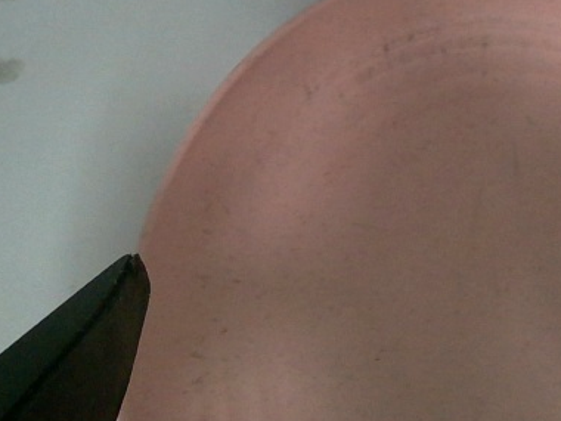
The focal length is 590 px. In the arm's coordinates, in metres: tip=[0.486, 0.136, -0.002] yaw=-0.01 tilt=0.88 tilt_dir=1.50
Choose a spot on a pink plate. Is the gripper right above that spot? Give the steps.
Pink plate: pixel (402, 217)
Where the gripper would land: (327, 297)
Gap right in the picture ≈ 0.022 m
Gap up in the picture ≈ 0.023 m
Picture right, in the arm's axes = (cos(yaw), sin(yaw)) = (cos(-0.01), sin(-0.01)) = (1.000, -0.010)
Picture up, in the arm's axes = (-sin(yaw), cos(yaw)) = (0.010, 1.000)
Move = gap right · picture right + gap up · picture up = 0.022 · (1.000, -0.010) + 0.023 · (0.010, 1.000) = (0.022, 0.023) m
New position = tip + move = (0.486, 0.136) + (0.022, 0.023) = (0.508, 0.159) m
Distance to move = √(0.022² + 0.023²) = 0.032 m
Lined up (within 0.02 m)? 0.032 ≥ 0.02, so no
